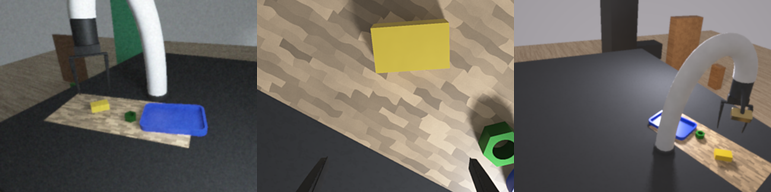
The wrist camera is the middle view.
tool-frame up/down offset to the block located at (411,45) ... Up 0.060 m
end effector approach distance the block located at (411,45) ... 0.075 m
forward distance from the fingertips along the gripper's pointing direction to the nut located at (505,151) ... 0.089 m
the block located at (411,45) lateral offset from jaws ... Right 0.010 m
